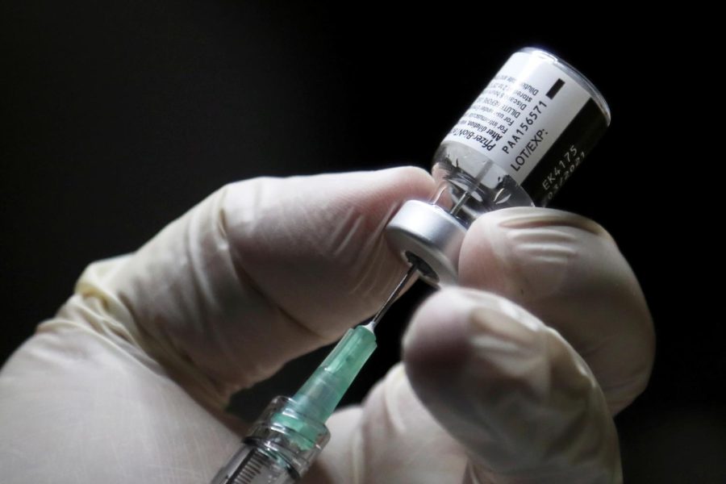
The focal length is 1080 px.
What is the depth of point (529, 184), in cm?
14.0
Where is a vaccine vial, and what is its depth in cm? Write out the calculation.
Location: (501, 157)
Edges: (406, 259), (580, 73)
Apparent span = sqrt((580 - 406)^2 + (259 - 73)^2) = 255 px
Physical span ≈ 3.3 cm
Distance = focal length * physical span / apparent span = 1080 * 3.3 / 255 = 14.0 cm
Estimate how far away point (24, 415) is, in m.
0.158
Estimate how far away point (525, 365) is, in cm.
12.5
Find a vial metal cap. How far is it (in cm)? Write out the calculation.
Location: (427, 240)
Edges: (402, 206), (457, 281)
Apparent span = sqrt((457 - 402)^2 + (281 - 206)^2) = 93 px
Physical span ≈ 1.2 cm
Distance = focal length * physical span / apparent span = 1080 * 1.2 / 93 = 13.9 cm
